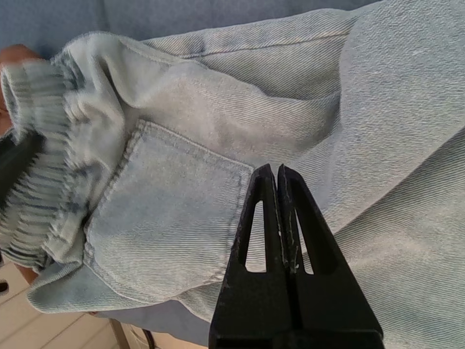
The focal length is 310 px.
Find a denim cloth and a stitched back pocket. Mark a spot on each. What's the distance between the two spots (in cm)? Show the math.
Denim cloth: pixel (392, 95), depth ≈ 13.3 cm
Stitched back pocket: pixel (162, 228), depth ≈ 23.1 cm
Difference across the image ≈ 14.6 cm
Depth difference = 23.1 − 13.3 = 9.8 cm
Straight-line distance = √(difference across the image² + depth difference²) = √(14.6² + 9.8²) = 17.6 cm
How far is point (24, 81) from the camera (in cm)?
22.5
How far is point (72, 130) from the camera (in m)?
0.248
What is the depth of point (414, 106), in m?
0.129
